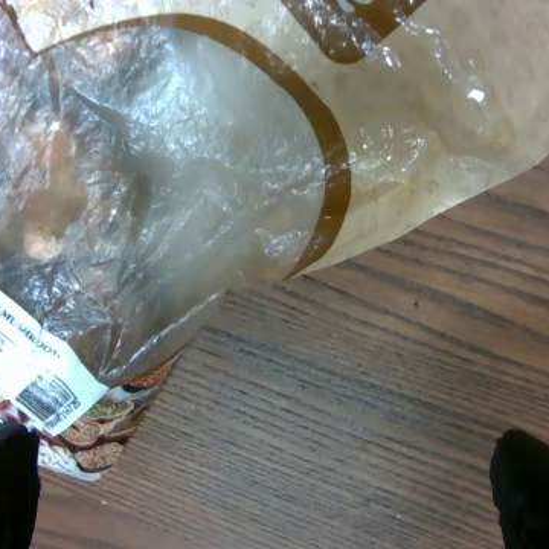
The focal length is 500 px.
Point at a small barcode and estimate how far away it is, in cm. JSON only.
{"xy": [46, 397], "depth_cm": 14.2}
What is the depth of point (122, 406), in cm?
14.7
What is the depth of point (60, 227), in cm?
12.8
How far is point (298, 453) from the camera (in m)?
0.166
